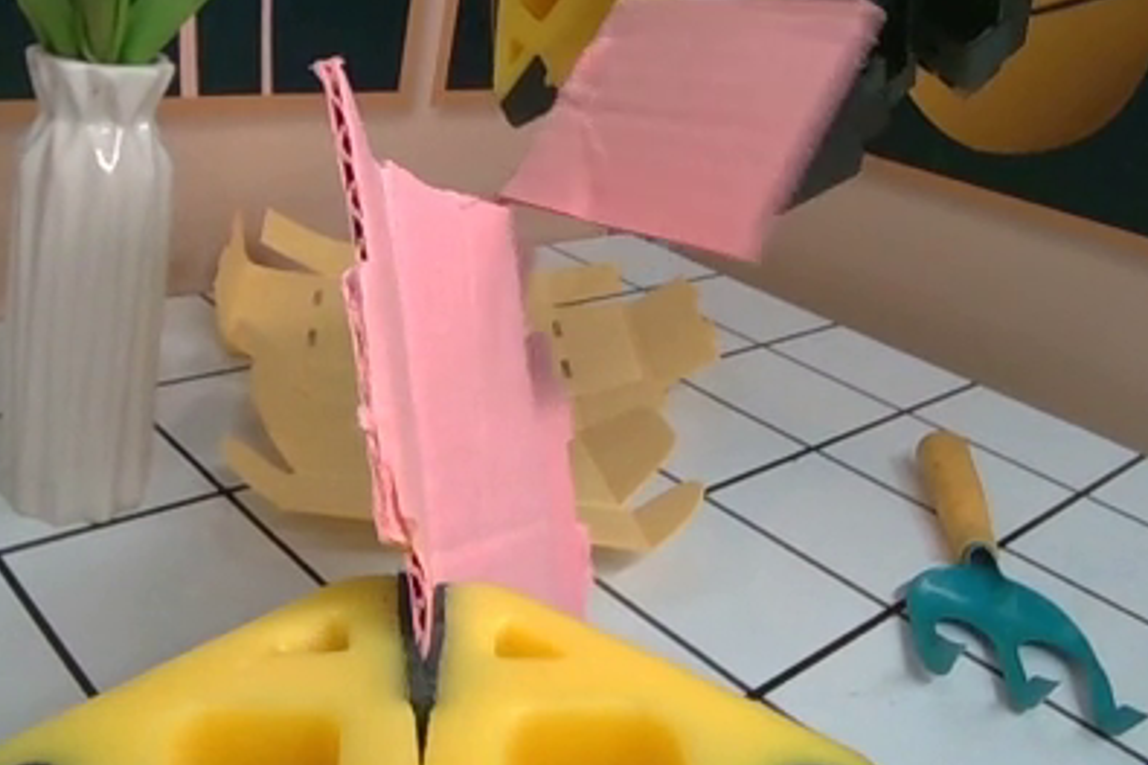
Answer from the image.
The ribbed vase lies at roughly 40.8 cm from the camera.
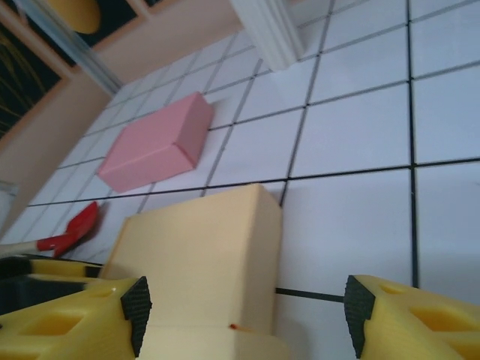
The pink box lies at roughly 35.1 cm from the camera.
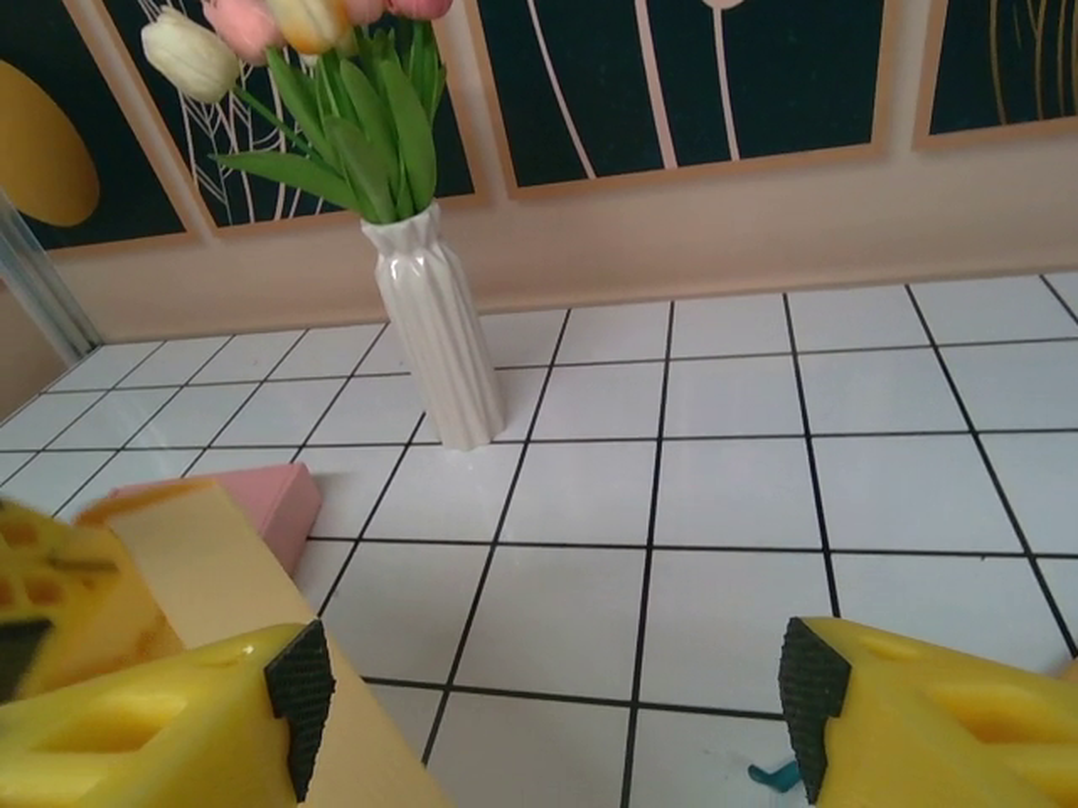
The pink box lies at roughly 44.4 cm from the camera.
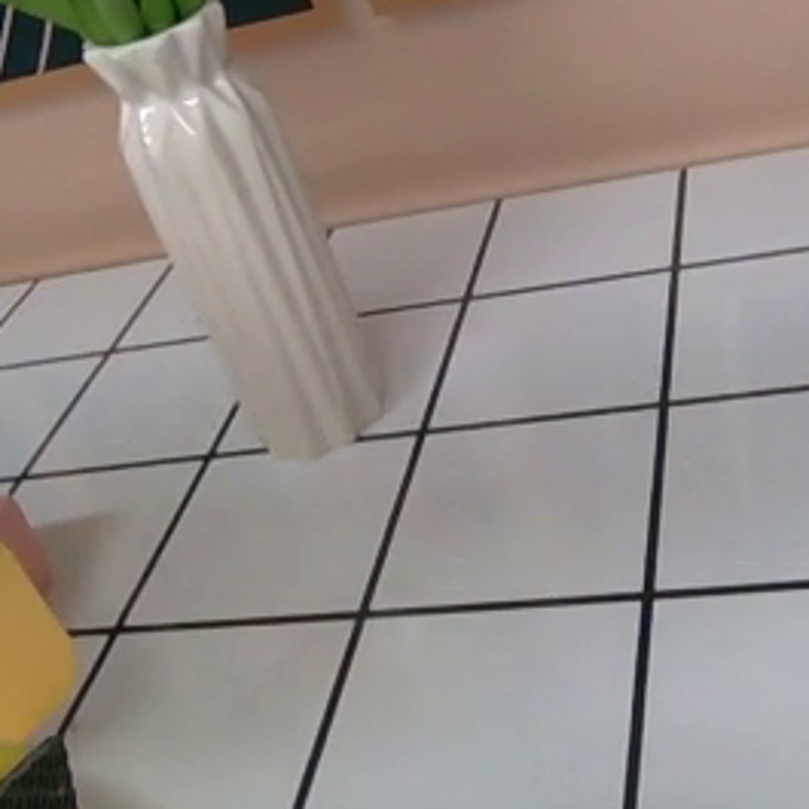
The vase lies at roughly 43.1 cm from the camera.
